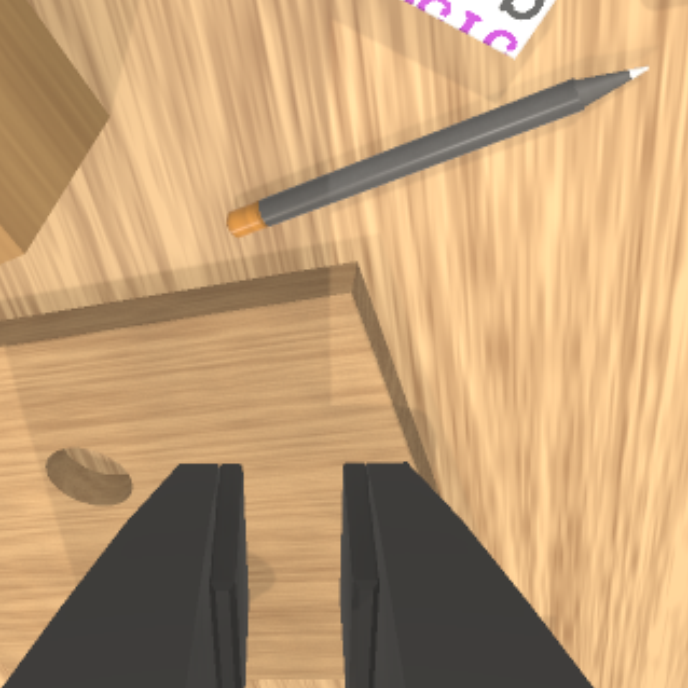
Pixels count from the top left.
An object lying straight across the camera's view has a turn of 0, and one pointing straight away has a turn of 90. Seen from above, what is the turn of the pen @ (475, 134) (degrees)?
27°
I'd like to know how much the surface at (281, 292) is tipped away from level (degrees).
89°
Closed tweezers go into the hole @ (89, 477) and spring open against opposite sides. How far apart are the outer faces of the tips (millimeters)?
29 millimeters
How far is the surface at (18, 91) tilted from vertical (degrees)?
0°
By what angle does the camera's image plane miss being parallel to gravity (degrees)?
47°
